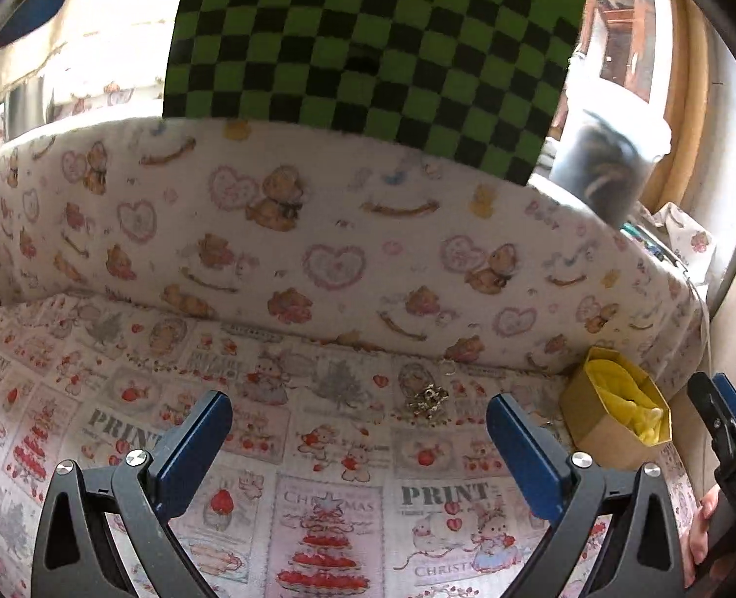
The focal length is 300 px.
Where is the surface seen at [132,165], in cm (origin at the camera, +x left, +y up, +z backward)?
(13.3, 7.8, -12.0)

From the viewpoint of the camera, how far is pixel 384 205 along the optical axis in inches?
5.83

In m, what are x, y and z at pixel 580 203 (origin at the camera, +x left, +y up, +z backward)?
(-0.143, 0.065, -0.157)

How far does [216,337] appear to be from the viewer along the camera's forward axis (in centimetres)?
17.8

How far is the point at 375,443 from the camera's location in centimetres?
15.2

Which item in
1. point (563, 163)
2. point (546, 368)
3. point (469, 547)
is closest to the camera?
point (469, 547)

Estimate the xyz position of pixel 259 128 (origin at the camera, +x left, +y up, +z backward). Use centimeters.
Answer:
(5.0, 8.1, -11.9)

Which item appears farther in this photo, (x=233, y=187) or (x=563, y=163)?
(x=563, y=163)

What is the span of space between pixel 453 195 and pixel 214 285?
0.151 meters

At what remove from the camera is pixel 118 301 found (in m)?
0.174

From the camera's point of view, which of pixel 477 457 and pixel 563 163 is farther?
pixel 563 163

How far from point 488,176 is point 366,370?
137mm

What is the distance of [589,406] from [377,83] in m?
0.242

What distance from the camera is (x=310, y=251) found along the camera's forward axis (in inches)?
6.42

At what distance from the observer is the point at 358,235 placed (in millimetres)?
159

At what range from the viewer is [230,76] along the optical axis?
0.086 m

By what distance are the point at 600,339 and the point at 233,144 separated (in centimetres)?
31.6

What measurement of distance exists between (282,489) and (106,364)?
13.4cm

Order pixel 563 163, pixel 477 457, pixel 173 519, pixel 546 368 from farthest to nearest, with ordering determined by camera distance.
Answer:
pixel 546 368
pixel 563 163
pixel 477 457
pixel 173 519

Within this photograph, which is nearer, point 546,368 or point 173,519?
point 173,519

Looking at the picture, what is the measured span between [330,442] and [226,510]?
66 millimetres

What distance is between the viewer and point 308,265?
0.553 ft

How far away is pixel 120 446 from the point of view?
0.322 ft
